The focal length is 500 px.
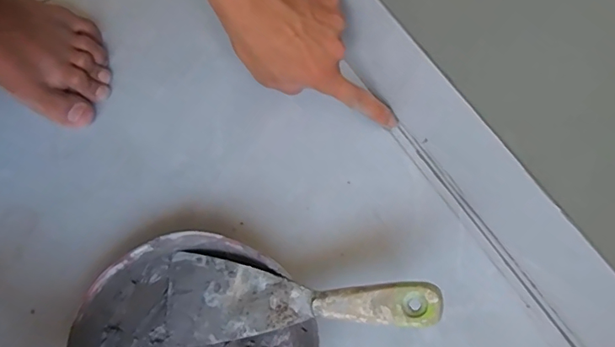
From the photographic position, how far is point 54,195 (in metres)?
0.429

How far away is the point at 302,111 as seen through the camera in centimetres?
47.3

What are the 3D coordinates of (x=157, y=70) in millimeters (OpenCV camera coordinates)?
(-145, -98, 493)

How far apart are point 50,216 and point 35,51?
14.8 cm

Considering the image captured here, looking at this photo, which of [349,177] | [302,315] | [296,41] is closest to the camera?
[302,315]

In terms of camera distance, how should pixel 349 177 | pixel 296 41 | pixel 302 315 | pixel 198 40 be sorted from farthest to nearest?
pixel 198 40 > pixel 349 177 > pixel 296 41 > pixel 302 315

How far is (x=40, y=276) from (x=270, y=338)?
19.2cm

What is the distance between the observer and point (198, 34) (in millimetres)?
510

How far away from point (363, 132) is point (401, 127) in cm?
3.5

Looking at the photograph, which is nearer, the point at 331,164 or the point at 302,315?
the point at 302,315

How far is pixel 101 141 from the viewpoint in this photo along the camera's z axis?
1.488 feet

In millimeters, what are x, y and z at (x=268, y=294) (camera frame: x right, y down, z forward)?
(-29, 90, 363)

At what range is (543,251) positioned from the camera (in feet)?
1.199

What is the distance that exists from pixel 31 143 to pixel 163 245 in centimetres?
17.6

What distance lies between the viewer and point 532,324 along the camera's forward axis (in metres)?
0.394

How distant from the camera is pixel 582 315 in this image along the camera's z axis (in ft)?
1.183

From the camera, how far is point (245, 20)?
0.384 metres

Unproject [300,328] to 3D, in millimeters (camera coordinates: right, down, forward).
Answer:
(-6, 120, 377)

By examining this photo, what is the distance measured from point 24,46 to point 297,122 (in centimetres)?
24.8

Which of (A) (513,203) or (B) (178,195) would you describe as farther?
(B) (178,195)

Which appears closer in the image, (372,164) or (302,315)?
(302,315)

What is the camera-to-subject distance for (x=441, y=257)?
1.368 feet

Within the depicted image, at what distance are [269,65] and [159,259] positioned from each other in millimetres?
178
